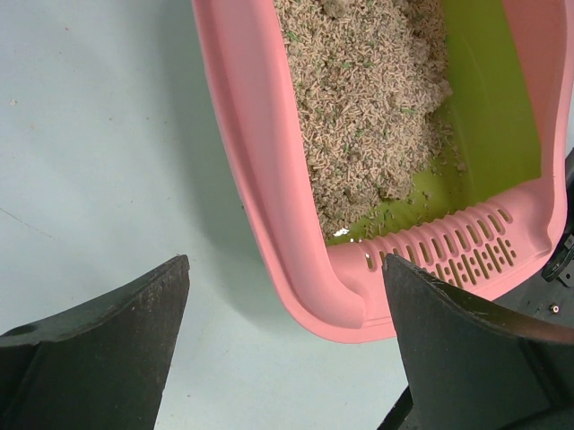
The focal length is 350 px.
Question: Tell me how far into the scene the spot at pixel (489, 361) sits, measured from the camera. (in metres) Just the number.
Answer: 0.069

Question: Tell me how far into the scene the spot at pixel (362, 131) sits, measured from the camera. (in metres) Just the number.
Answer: 0.325

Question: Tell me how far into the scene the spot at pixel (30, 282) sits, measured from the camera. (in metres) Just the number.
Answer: 0.280

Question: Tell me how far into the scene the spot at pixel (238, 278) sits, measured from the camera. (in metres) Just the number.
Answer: 0.322

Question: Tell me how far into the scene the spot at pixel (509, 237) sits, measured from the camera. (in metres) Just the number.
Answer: 0.286

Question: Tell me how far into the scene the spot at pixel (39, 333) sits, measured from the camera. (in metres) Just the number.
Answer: 0.069

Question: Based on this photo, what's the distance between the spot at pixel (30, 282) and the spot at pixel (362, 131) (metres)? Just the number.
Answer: 0.316

